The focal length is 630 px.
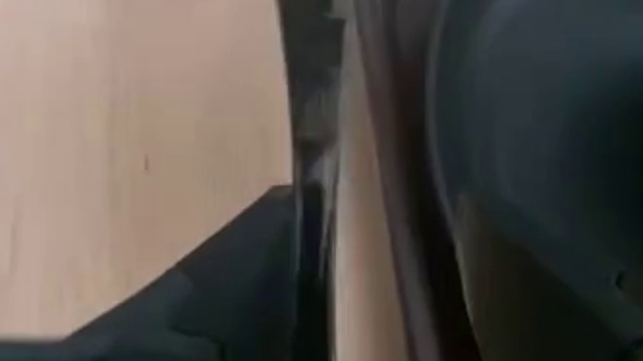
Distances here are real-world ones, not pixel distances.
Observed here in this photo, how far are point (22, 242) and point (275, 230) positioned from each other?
0.409ft

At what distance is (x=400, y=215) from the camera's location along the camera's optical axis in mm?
191

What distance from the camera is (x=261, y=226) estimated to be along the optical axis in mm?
89

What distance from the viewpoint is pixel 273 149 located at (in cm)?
21.1

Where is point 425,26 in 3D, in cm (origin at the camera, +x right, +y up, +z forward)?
(3.9, 5.7, 22.7)

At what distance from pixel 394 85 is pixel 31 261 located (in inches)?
4.84

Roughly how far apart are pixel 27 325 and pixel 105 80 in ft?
0.260

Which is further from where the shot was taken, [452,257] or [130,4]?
[130,4]

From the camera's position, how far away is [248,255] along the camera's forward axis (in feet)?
0.261

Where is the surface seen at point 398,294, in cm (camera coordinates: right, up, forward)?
(2.3, -3.3, 18.7)

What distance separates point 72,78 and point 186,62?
3.8 centimetres

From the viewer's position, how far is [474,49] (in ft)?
0.706

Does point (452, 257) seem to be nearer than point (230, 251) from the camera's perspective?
No

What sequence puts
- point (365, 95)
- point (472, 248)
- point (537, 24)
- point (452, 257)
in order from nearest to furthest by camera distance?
point (472, 248) < point (452, 257) < point (365, 95) < point (537, 24)

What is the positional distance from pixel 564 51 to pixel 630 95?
0.033 m

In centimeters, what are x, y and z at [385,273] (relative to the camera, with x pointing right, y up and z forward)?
(2.0, -2.9, 20.5)

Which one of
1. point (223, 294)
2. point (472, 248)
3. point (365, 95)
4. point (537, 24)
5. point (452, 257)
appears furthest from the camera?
point (537, 24)

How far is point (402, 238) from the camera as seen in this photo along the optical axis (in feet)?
0.620

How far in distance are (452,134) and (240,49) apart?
8.1 cm

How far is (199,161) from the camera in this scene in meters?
0.204

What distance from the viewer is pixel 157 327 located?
0.203ft

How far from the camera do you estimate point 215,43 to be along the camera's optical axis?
218 millimetres
